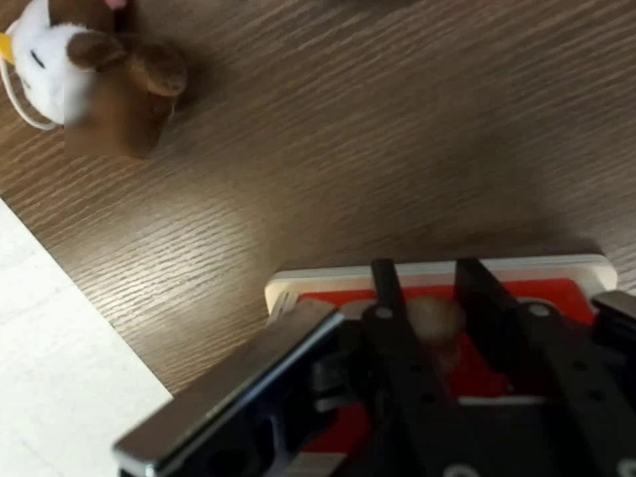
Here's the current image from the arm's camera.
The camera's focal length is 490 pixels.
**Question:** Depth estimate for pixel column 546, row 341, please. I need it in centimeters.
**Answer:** About 10.3 cm

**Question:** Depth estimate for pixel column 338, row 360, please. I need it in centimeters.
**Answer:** About 11.2 cm

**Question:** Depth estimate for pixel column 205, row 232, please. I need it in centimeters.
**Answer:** About 23.1 cm

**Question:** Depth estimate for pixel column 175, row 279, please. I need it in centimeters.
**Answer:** About 24.9 cm

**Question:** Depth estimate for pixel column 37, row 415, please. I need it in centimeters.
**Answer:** About 153.5 cm

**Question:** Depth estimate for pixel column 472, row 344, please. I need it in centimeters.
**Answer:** About 13.9 cm

